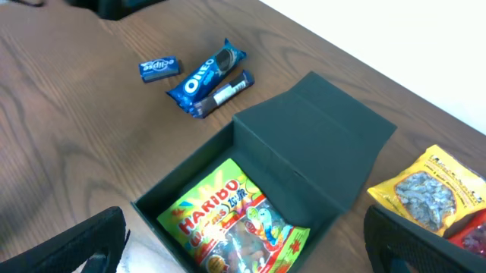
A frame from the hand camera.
Operator: Should a gripper that must stay clear of the blue Oreo packet located at [196, 86] avoid moving left from the yellow snack packet located at [434, 193], as seen by the camera?
Robot: yes
Operator: Using clock directions with 12 straight ahead, is the yellow snack packet located at [434, 193] nearer 9 o'clock or 3 o'clock for someone behind the camera facing the same way?
Robot: 3 o'clock
Operator: If the gripper must move toward the blue Oreo packet located at [196, 86], should it shift left or right in the camera image?
Robot: left
